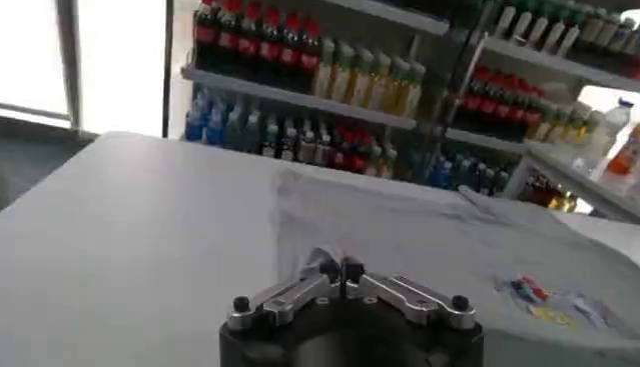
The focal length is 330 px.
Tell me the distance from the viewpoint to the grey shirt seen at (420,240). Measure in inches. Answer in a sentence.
From the viewpoint of this photo, the grey shirt seen at (420,240) is 17.0 inches away.

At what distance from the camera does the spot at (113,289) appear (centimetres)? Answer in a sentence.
The range from the camera to the spot at (113,289) is 25.6 centimetres.

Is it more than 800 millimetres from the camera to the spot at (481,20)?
yes

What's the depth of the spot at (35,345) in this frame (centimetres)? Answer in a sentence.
The distance between the lens and the spot at (35,345) is 20.8 centimetres.

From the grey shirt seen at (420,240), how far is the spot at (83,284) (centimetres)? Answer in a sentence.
The estimated distance from the spot at (83,284) to the grey shirt seen at (420,240) is 36.1 centimetres.

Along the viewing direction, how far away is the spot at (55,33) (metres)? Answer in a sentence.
Relative to the camera, the spot at (55,33) sits at a depth of 1.580 metres.

